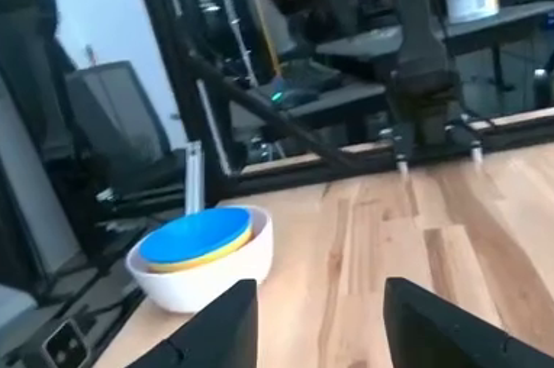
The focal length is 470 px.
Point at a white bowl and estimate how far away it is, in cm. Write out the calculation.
Pixel: (182, 291)
Edges: (139, 286), (274, 240)
Apparent size = √((274 − 139)² + (286 − 240)²) = 143 px
Actual size ≈ 14.8 cm
Distance = focal length × actual size ÷ apparent size = 470 × 14.8 ÷ 143 = 48.6 cm
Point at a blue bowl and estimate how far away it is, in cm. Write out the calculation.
Pixel: (205, 231)
Edges: (140, 254), (249, 218)
Apparent size = √((249 − 140)² + (254 − 218)²) = 115 px
Actual size ≈ 12.3 cm
Distance = focal length × actual size ÷ apparent size = 470 × 12.3 ÷ 115 = 50.3 cm
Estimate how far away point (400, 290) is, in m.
0.095
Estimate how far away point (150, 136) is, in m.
2.659
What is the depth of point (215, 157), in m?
0.811
